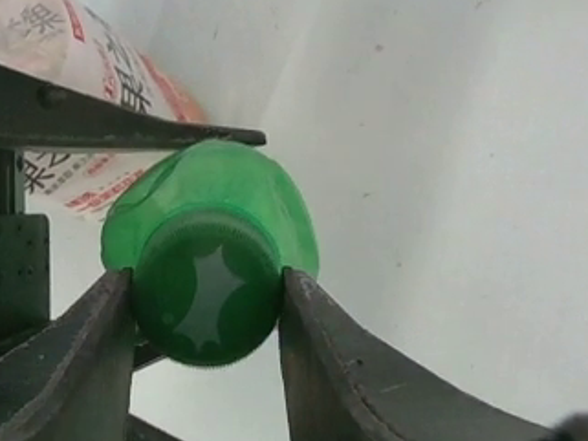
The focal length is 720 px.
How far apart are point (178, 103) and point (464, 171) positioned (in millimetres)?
153

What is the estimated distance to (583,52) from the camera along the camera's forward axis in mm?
382

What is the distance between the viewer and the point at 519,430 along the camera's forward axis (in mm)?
73

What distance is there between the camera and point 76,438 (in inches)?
3.18

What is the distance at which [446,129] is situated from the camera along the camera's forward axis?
1.293 ft

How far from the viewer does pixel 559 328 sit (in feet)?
1.176

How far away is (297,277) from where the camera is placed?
139 millimetres

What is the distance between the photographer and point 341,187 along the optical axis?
0.405 m

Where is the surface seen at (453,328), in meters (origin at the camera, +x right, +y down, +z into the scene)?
(0.079, 0.054, 0.373)

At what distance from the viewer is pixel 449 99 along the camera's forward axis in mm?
397

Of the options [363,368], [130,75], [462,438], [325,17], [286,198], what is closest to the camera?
[462,438]

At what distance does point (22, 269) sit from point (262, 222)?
118 millimetres

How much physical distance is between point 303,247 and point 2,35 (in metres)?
0.156

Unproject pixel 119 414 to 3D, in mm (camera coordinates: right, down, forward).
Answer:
(-27, 30, 109)

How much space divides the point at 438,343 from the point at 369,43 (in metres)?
0.173

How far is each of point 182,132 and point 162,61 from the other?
249 millimetres

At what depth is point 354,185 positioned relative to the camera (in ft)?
1.322

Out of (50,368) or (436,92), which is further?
(436,92)

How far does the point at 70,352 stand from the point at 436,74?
1.110 feet

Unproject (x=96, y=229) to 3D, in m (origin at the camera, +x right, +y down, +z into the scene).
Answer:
(-0.126, 0.006, 0.444)

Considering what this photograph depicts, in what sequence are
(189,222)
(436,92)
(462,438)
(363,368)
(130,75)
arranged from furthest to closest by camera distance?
(436,92), (130,75), (189,222), (363,368), (462,438)

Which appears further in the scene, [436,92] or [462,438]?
[436,92]

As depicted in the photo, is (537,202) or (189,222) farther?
(537,202)
